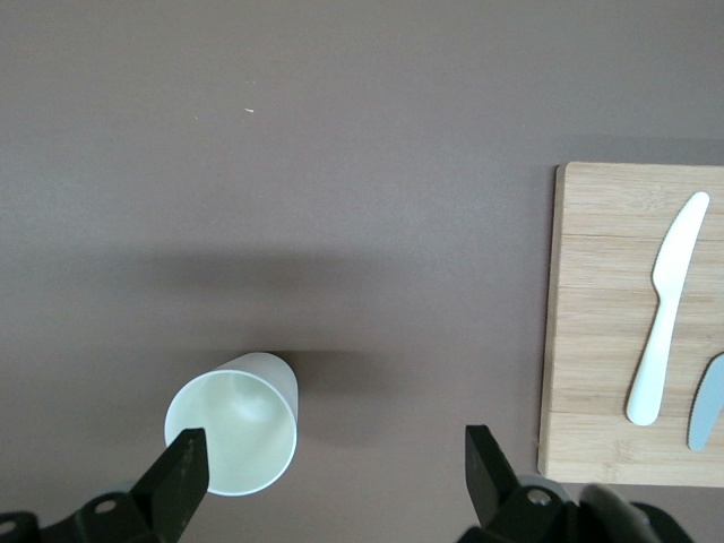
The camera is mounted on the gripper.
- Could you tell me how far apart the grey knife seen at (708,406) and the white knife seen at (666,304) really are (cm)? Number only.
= 8.4
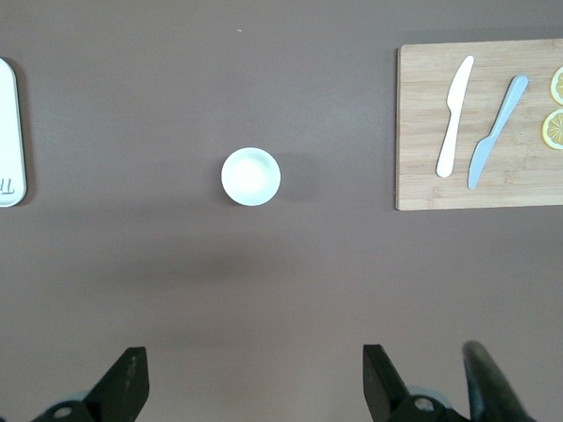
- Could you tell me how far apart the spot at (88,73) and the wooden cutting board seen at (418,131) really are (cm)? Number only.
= 49.2
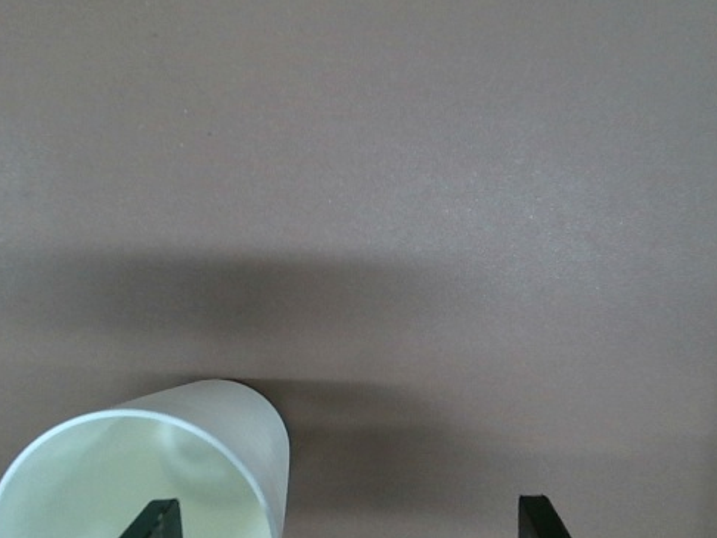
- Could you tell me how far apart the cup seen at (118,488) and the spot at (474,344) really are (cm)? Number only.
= 13.8
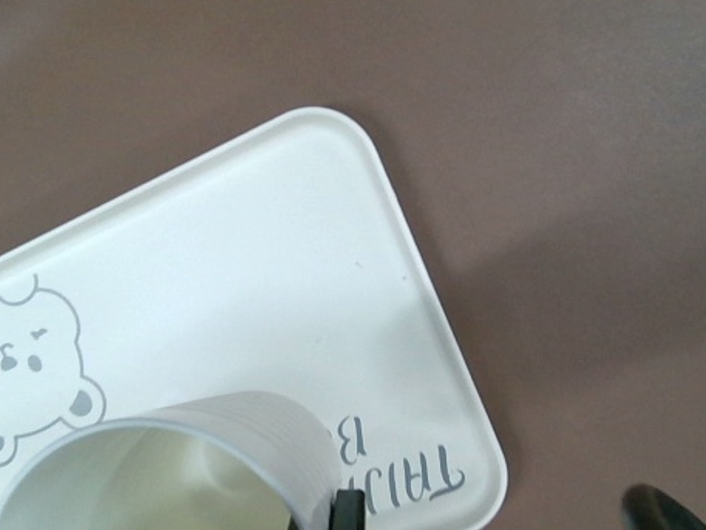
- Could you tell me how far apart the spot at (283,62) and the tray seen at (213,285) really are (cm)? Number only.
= 11.6
